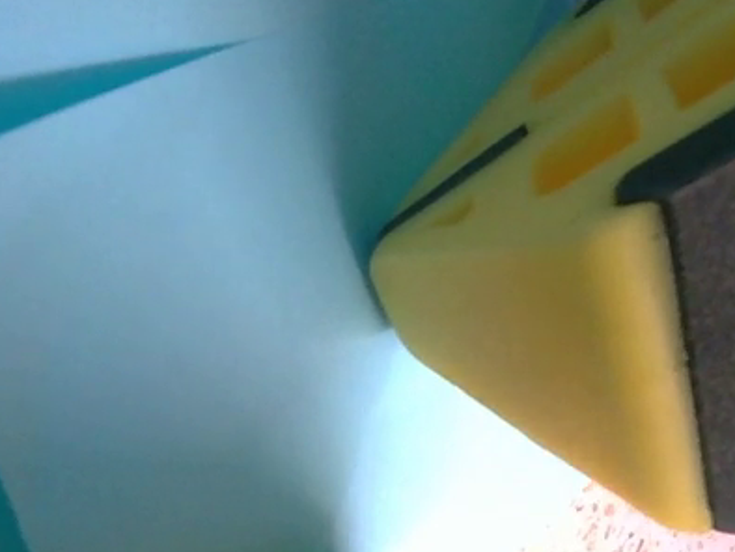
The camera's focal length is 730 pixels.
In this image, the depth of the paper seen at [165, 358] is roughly 7 cm.
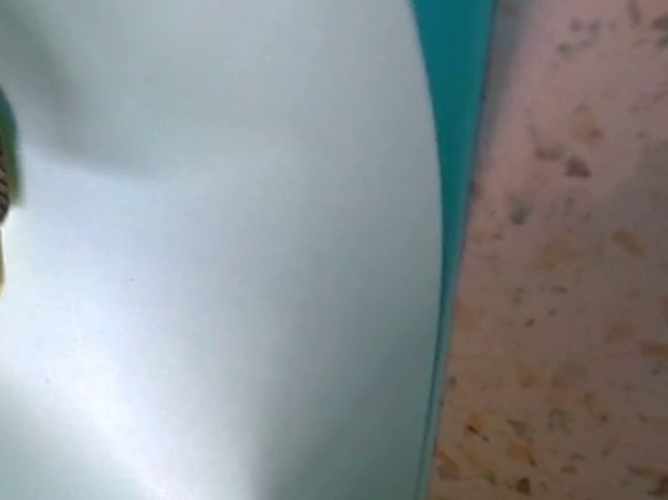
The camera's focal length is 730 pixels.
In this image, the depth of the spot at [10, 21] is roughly 8 cm.
